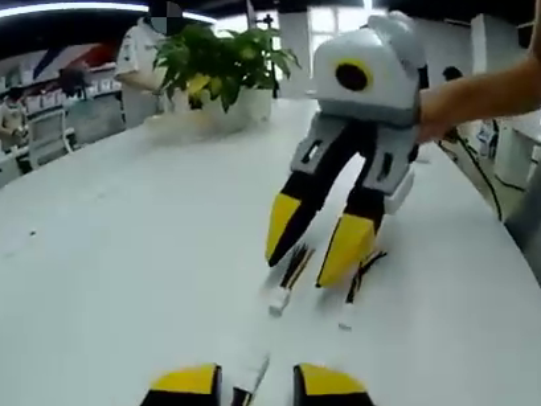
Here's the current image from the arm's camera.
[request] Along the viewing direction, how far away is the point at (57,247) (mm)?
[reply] Approximately 253 mm
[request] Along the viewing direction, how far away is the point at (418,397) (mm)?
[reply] Approximately 104 mm
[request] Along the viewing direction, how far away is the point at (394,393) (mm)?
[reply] Approximately 109 mm
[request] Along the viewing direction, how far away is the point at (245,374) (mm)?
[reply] Approximately 128 mm
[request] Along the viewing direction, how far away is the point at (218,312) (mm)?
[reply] Approximately 172 mm
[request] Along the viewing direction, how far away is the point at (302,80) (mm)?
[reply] Approximately 5387 mm
